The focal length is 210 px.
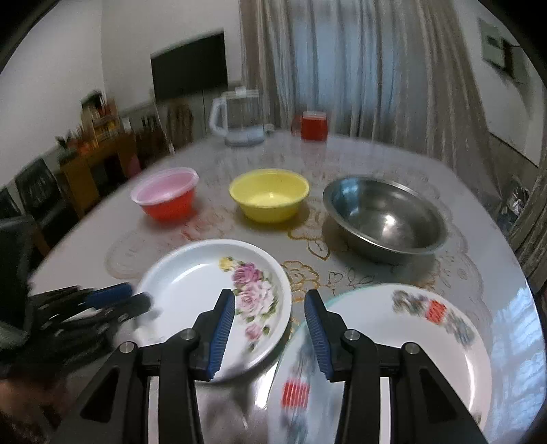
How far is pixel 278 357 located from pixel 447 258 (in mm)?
287

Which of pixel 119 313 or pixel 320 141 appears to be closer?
pixel 119 313

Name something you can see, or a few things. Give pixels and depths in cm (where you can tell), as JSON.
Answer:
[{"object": "kettle", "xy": [239, 118], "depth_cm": 55.6}, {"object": "table", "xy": [512, 307]}, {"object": "tabletop", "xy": [393, 160], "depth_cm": 53.3}, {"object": "rose plate", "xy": [205, 283], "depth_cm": 21.5}, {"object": "large plate", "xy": [403, 338], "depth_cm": 14.0}]

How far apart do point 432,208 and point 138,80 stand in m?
3.092

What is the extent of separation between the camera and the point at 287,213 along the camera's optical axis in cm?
29.5

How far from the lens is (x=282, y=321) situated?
0.534ft

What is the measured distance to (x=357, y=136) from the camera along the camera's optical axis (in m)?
1.496

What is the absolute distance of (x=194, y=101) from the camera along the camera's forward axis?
5.797 ft

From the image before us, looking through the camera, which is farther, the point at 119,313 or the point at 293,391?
the point at 119,313

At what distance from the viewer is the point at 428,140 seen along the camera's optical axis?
1.140 m

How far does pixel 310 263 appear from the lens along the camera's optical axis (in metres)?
0.250

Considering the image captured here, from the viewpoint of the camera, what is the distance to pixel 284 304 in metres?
0.175

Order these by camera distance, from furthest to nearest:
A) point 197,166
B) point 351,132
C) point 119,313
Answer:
point 351,132, point 197,166, point 119,313

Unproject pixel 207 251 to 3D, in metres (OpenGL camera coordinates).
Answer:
(-0.071, -0.014, -0.231)

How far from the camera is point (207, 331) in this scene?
0.079 metres

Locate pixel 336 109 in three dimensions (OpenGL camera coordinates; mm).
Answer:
(540, 1053, -1414)

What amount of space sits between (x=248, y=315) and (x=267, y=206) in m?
0.139

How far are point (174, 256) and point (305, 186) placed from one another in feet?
0.696
